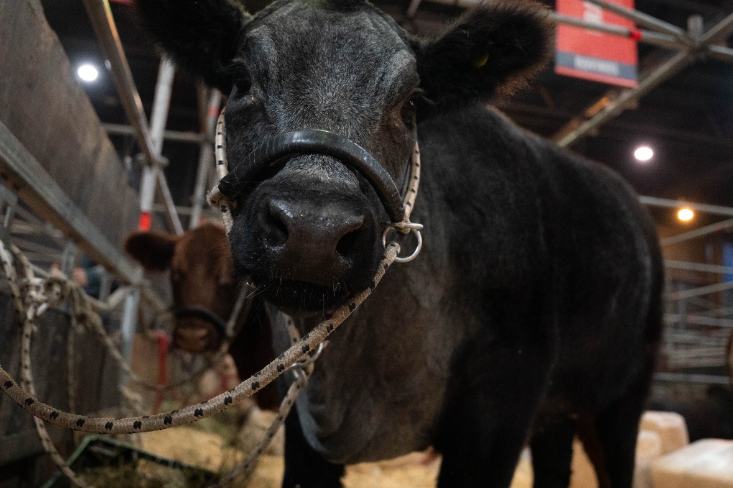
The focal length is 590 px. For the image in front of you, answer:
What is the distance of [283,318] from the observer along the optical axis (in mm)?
2081

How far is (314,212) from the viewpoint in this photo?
50.1 inches

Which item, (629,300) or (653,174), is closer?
(629,300)

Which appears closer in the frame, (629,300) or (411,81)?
(411,81)

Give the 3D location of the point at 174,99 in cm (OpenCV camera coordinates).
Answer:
(-494, -372, 1527)

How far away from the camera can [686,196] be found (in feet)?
60.0

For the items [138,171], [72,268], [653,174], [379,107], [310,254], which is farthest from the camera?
[653,174]

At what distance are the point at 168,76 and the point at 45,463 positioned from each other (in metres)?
3.53

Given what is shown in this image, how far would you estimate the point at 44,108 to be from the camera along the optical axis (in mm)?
2352

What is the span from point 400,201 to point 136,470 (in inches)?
83.9

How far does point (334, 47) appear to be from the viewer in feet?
5.60

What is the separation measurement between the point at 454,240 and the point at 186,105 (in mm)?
14831

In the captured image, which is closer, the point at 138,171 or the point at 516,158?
the point at 516,158

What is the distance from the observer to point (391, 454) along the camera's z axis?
2.20m

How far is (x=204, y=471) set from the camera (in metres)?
3.05

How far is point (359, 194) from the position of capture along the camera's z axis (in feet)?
4.53

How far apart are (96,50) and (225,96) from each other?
11.7 metres

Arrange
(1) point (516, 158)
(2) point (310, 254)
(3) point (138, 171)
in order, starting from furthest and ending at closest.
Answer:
(3) point (138, 171), (1) point (516, 158), (2) point (310, 254)

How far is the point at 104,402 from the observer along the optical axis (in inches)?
142

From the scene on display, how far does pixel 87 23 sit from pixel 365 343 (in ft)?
34.8

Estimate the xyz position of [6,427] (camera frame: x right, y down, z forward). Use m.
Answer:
(-1.31, 0.67, 2.23)

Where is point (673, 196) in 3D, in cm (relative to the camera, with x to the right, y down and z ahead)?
(956, -148, 1823)

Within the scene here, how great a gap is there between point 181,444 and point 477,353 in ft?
10.8
